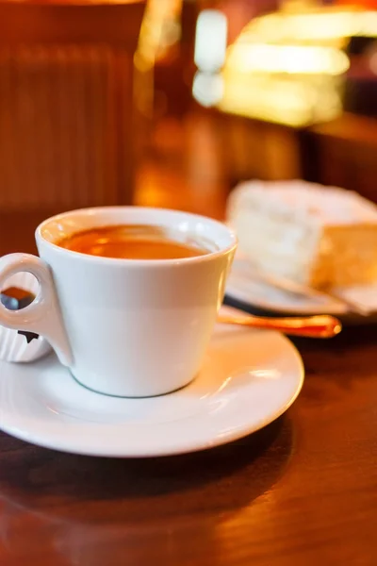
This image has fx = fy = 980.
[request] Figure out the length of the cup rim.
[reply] 85 mm
